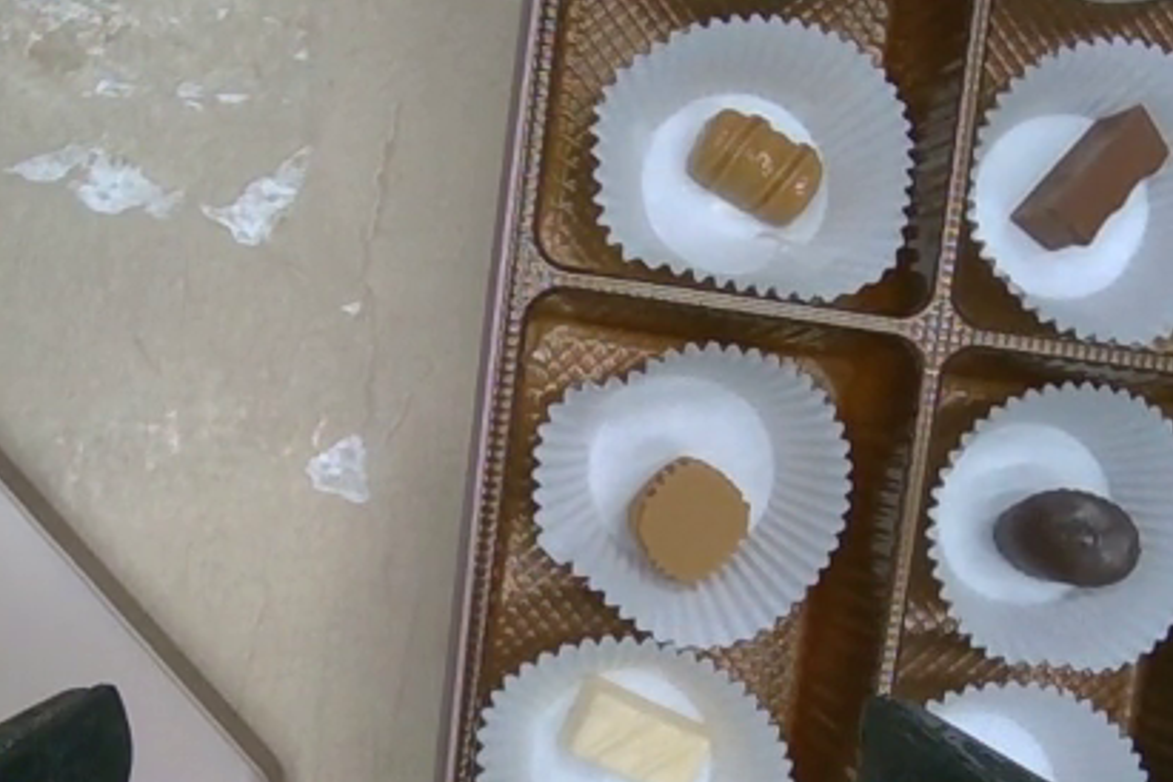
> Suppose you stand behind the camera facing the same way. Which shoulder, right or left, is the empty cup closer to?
right
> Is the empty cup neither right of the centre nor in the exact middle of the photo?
no
